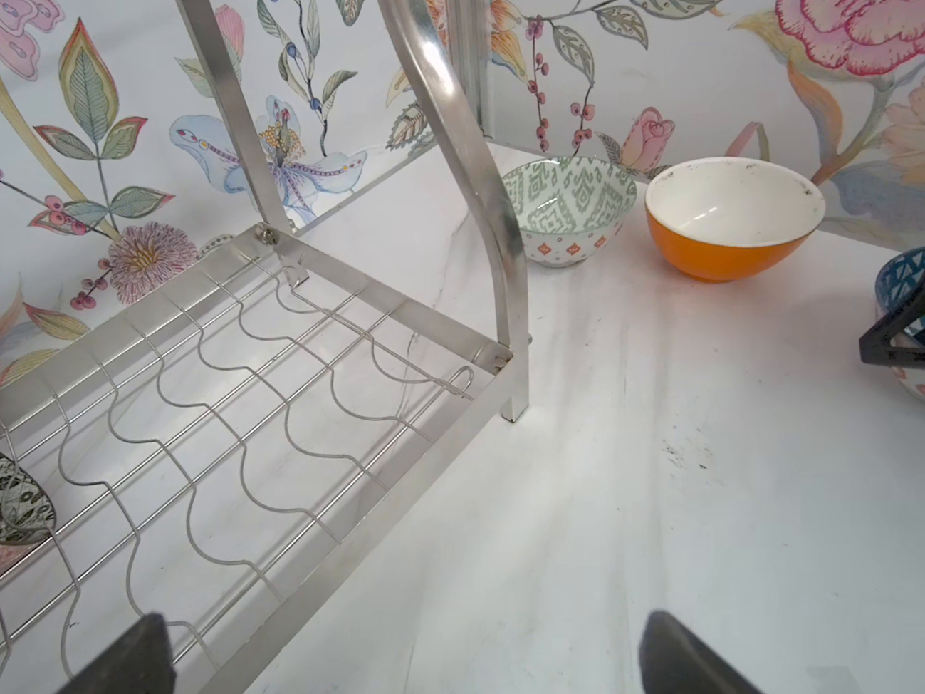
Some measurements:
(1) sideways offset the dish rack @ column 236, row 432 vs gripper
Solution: 130 mm left
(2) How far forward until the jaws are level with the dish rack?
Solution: 244 mm
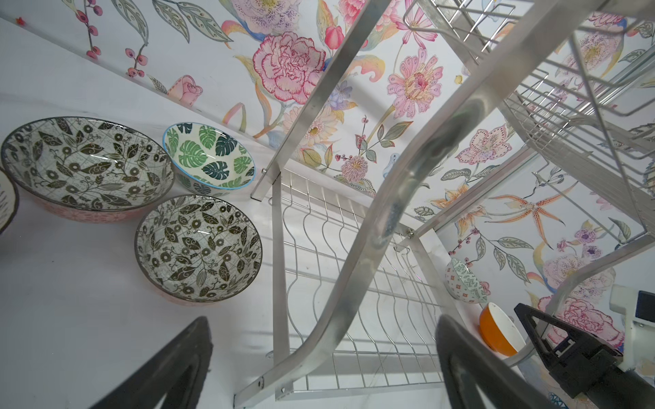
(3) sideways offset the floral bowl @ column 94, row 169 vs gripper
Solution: 253 mm left
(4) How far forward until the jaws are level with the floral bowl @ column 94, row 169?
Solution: 177 mm
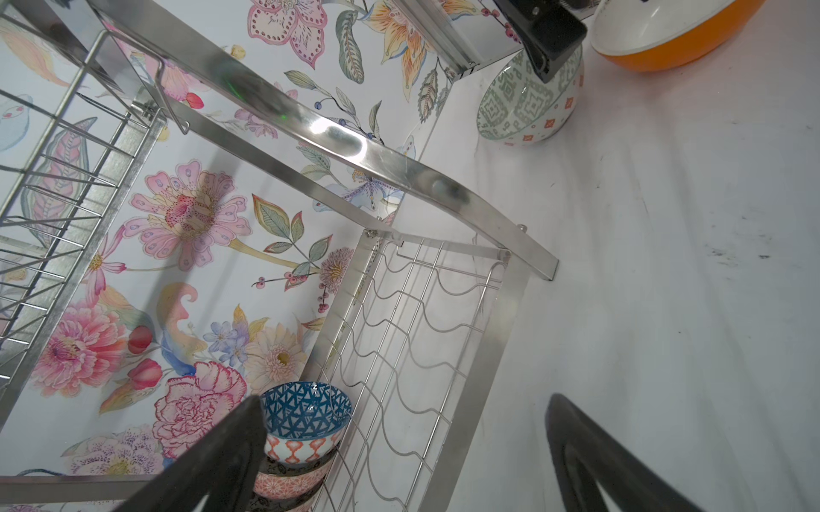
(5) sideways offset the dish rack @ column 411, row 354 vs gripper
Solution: 6 mm right
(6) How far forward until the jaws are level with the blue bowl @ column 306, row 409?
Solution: 182 mm
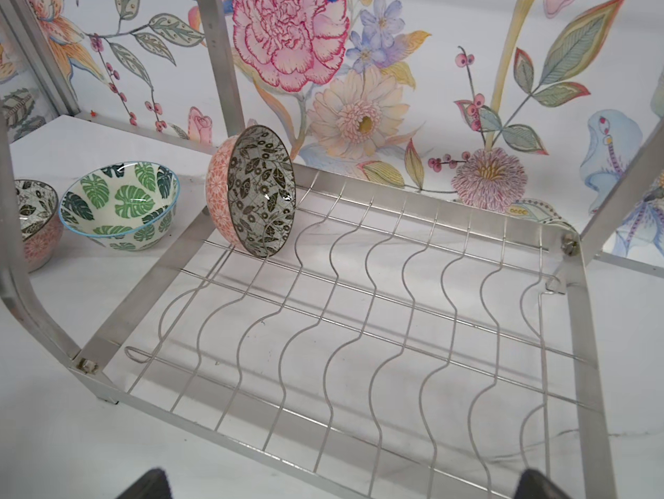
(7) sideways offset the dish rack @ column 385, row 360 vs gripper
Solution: 40 mm right
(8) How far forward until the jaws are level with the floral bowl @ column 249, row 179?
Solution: 328 mm
